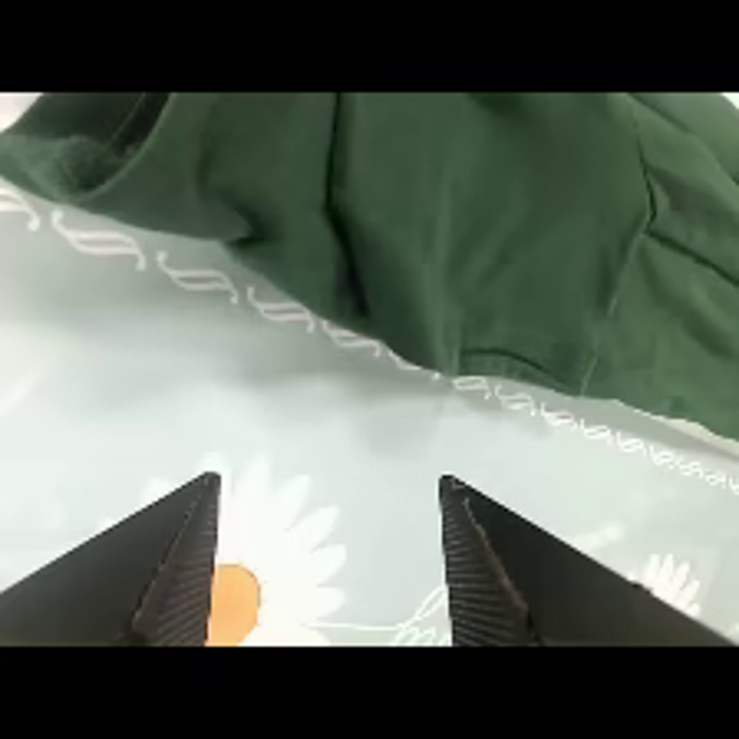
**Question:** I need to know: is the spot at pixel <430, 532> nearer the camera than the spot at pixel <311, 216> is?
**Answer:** no

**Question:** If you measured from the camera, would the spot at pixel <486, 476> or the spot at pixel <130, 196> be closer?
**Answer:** the spot at pixel <130, 196>

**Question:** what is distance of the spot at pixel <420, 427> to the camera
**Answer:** 33.6 cm

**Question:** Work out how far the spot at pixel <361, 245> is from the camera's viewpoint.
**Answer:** 29.4 cm

